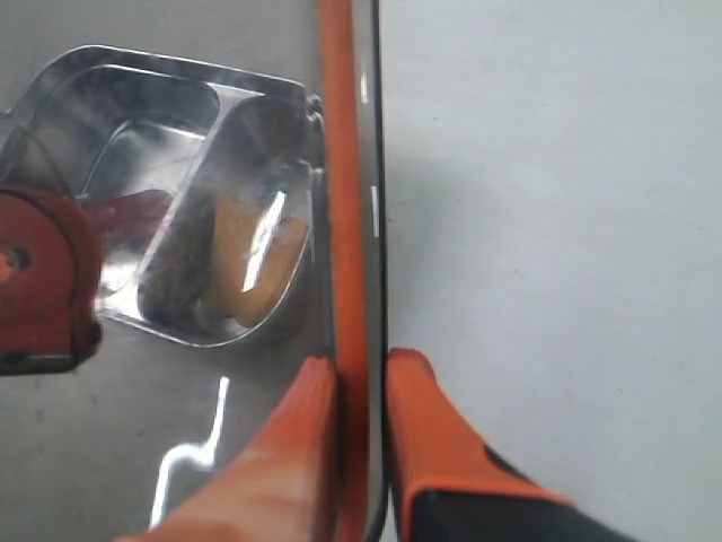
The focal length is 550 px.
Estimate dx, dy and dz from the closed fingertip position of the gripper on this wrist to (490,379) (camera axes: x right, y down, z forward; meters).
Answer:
(0.063, 0.031, 0.154)

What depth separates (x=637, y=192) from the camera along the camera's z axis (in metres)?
0.293

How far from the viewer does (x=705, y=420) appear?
0.247 meters

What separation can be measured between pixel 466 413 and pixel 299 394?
19.2cm

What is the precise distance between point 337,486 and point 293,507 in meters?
0.046

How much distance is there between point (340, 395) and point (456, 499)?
46mm

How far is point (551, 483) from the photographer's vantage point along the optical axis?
25.1 cm

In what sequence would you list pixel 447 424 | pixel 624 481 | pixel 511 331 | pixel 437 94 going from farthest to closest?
pixel 437 94 → pixel 511 331 → pixel 624 481 → pixel 447 424

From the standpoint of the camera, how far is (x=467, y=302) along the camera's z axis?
0.291 metres

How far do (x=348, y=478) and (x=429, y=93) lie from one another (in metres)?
0.280

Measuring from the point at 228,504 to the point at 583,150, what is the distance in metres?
0.292

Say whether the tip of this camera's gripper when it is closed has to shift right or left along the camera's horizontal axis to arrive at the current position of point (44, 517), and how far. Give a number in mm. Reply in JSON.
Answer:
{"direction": "left", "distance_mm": 168}

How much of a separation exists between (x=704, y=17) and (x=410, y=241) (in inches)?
8.48

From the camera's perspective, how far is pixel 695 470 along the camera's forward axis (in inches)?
9.47

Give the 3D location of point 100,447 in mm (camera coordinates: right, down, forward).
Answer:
(-140, 108, 303)

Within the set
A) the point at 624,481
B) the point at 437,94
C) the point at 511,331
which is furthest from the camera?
the point at 437,94

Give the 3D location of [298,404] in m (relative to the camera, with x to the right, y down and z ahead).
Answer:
(-0.010, 0.026, 0.094)

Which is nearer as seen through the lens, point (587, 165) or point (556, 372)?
point (556, 372)

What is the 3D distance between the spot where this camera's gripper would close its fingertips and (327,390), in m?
0.023

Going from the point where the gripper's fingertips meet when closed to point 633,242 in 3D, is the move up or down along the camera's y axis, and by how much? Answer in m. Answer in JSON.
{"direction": "up", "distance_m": 0.037}

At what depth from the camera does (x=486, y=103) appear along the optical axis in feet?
1.102

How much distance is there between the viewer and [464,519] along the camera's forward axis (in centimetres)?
6.2

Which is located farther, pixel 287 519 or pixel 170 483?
pixel 170 483

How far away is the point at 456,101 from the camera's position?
0.342m

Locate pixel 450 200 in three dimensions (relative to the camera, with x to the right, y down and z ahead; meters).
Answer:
(0.052, -0.027, 0.316)

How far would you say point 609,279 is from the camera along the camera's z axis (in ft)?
0.916

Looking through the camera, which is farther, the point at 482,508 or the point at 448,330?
the point at 448,330
